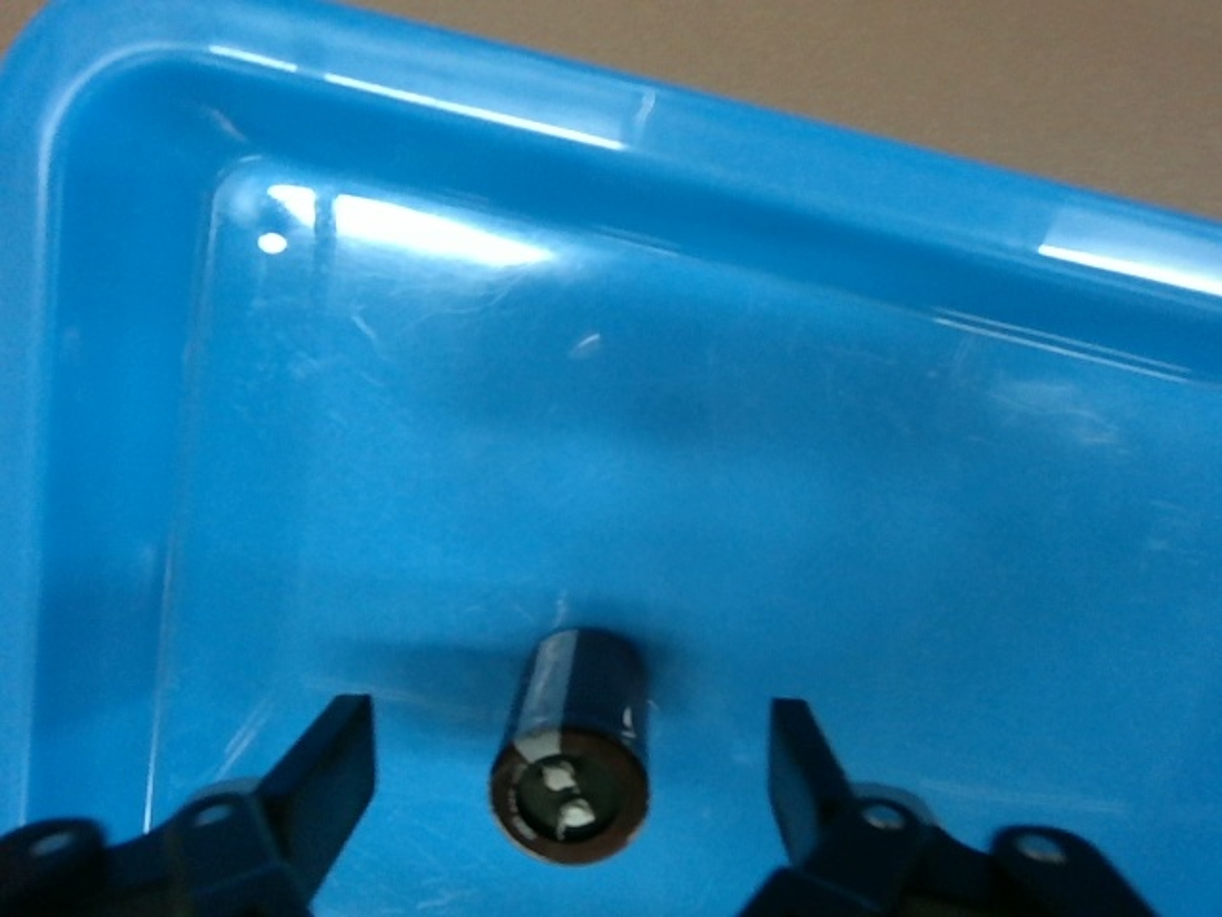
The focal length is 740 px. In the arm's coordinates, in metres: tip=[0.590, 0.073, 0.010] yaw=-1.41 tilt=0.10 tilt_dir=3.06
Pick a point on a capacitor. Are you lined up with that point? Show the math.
Capacitor: at (573, 755)
Where the gripper would land: (570, 746)
Offset right in the picture ≈ 0.003 m
Offset up in the picture ≈ 0.014 m
Picture right, in the arm's axes = (cos(yaw), sin(yaw)) = (cos(-1.41), sin(-1.41)) = (0.160, -0.987)
Picture up, in the arm's axes = (-sin(yaw), cos(yaw)) = (0.987, 0.160)
Move = offset right × picture right + offset up × picture up = 0.003 × (0.160, -0.987) + 0.014 × (0.987, 0.160) = (0.014, -0.001) m
Target = tip + move = (0.590, 0.073) + (0.014, -0.001) = (0.604, 0.072) m
Length of the move = √(0.014² + (-0.001)²) = 0.014 m
Lined up (within 0.02 m)? 0.014 < 0.02, so yes
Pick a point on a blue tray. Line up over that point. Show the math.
Blue tray: at (631, 344)
Where the gripper would land: (570, 746)
Offset right in the picture ≈ 0.015 m
Offset up in the picture ≈ 0.088 m
Picture right, in the arm's axes = (cos(yaw), sin(yaw)) = (cos(-1.41), sin(-1.41)) = (0.160, -0.987)
Picture up, in the arm's axes = (-sin(yaw), cos(yaw)) = (0.987, 0.160)
Move = offset right × picture right + offset up × picture up = 0.015 × (0.160, -0.987) + 0.088 × (0.987, 0.160) = (0.089, -0.001) m
Target = tip + move = (0.590, 0.073) + (0.089, -0.001) = (0.679, 0.072) m
Length of the move = √(0.089² + (-0.001)²) = 0.089 m
Lined up before the move (within 0.02 m)? 0.089 ≥ 0.02, so no
